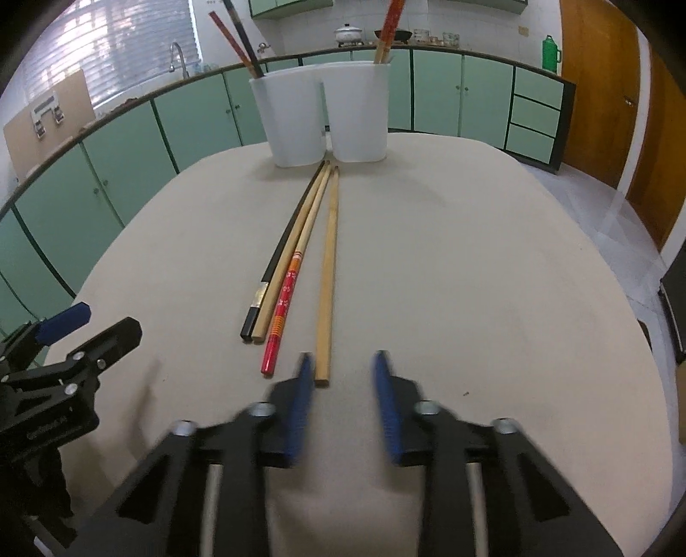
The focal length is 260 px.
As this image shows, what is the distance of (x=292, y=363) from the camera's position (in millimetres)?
126

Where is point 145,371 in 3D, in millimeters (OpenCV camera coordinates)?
(-125, 51, 126)

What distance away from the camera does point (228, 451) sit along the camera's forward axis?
2.31 inches

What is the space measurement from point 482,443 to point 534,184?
29.9cm

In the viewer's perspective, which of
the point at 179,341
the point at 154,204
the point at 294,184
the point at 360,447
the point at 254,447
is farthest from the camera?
the point at 154,204

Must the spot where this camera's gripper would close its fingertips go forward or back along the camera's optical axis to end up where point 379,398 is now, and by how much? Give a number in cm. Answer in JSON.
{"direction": "back", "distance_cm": 3.2}

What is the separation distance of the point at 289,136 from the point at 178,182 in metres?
0.217

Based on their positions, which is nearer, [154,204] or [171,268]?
[171,268]

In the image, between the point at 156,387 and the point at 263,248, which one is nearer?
the point at 156,387

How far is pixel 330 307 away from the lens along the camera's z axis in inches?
5.67

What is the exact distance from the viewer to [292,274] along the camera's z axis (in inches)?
6.28

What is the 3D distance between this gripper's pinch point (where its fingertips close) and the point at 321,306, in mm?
34

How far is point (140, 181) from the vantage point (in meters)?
0.963

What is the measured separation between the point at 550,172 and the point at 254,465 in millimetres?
2274

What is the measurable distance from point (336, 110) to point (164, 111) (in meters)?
1.362

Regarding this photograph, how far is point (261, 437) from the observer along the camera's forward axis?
0.222 feet

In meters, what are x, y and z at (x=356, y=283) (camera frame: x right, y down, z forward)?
(0.008, -0.004, 0.156)

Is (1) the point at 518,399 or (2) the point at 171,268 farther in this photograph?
(2) the point at 171,268

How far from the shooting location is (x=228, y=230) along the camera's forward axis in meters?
0.210

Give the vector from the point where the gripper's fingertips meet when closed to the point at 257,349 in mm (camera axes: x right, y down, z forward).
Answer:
(-47, -5, 3)

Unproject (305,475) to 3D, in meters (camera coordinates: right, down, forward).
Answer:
(-0.016, 0.078, 0.090)

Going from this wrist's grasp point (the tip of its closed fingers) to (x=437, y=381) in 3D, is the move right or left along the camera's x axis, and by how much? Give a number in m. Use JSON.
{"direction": "right", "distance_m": 0.043}

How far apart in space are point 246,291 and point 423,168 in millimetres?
222

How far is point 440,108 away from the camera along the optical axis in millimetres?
1494

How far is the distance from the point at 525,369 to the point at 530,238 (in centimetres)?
11.9

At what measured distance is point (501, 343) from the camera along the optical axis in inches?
4.70

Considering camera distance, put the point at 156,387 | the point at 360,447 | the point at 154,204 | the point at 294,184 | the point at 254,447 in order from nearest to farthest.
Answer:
the point at 254,447 < the point at 360,447 < the point at 156,387 < the point at 294,184 < the point at 154,204
